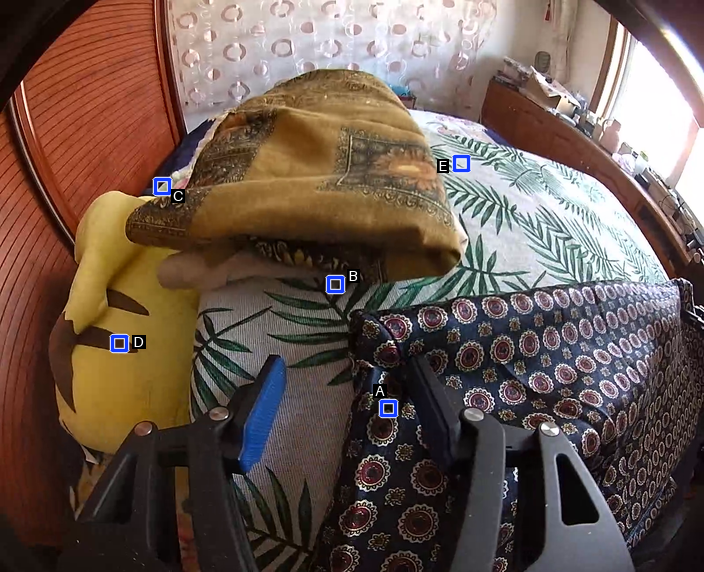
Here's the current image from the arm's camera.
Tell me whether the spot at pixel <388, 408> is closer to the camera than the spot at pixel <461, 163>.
yes

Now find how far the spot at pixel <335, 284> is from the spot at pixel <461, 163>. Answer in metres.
In the real scene, the spot at pixel <461, 163> and the spot at pixel <335, 284> are separated by 0.206 metres, point to point.

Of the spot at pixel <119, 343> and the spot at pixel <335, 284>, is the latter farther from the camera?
no

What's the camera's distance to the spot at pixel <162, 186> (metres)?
The range from the camera to the spot at pixel <162, 186> is 0.527 metres.

